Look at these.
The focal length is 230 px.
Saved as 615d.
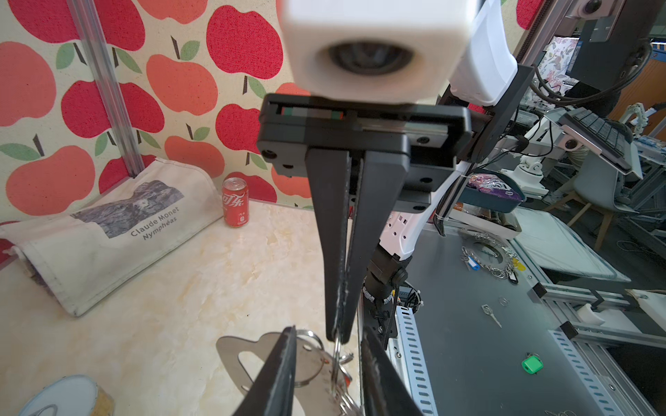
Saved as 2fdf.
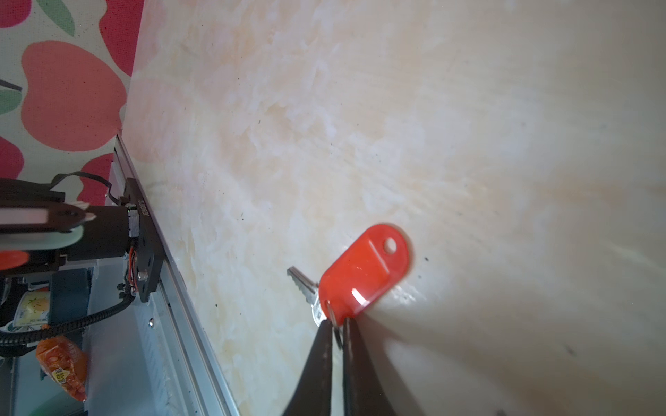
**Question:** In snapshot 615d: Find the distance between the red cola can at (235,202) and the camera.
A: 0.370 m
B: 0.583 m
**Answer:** B: 0.583 m

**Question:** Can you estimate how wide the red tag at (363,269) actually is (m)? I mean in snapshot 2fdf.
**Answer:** 0.022 m.

